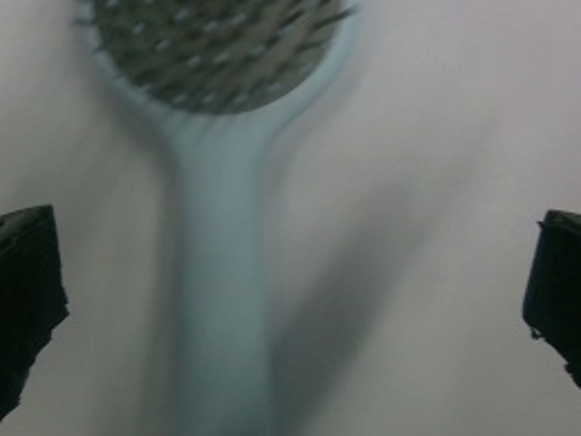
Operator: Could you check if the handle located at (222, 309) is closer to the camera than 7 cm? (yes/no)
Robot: No
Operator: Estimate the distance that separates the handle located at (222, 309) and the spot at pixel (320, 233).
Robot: The direct distance between the handle located at (222, 309) and the spot at pixel (320, 233) works out to 3.5 cm.
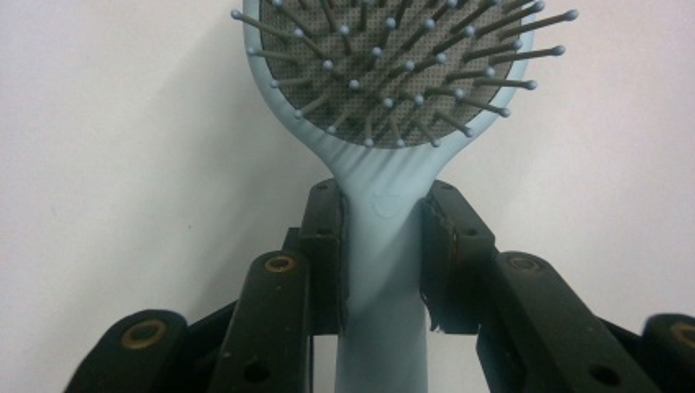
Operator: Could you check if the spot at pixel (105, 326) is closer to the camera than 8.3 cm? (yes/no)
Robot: No
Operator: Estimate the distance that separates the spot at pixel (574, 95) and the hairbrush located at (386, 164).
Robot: The direct distance between the spot at pixel (574, 95) and the hairbrush located at (386, 164) works out to 15.4 cm.
